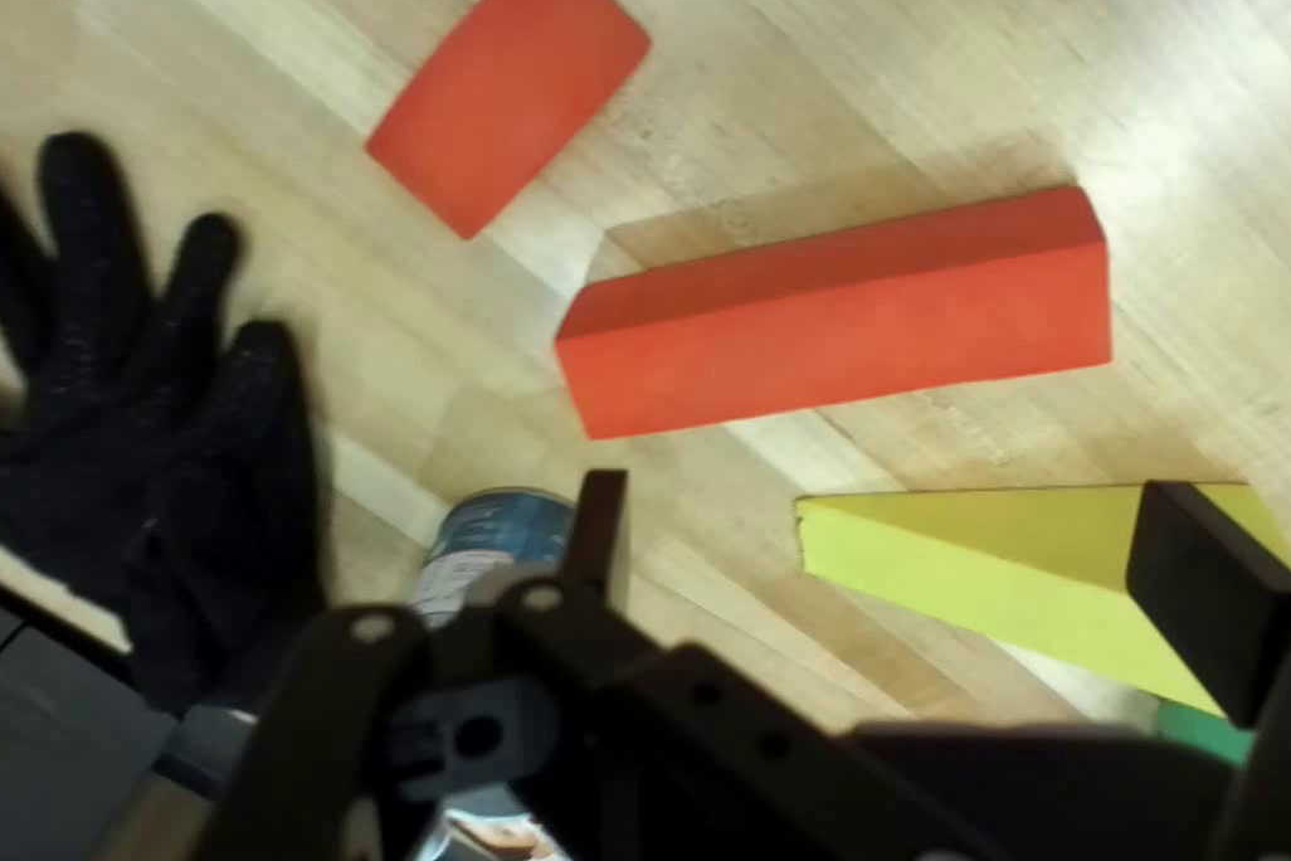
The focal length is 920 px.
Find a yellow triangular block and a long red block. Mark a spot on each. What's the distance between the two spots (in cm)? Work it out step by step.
Yellow triangular block: at (1002, 560), depth ≈ 29.2 cm
Long red block: at (951, 296), depth ≈ 23.3 cm
Difference across the image ≈ 8.3 cm
Depth difference = 29.2 - 23.3 = 5.9 cm
Distance = √(difference across the image² + depth difference²) = √(8.3² + 5.9²) = 10.2 cm
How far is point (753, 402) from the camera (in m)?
0.260
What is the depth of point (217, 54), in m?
0.265
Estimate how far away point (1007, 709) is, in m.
0.379
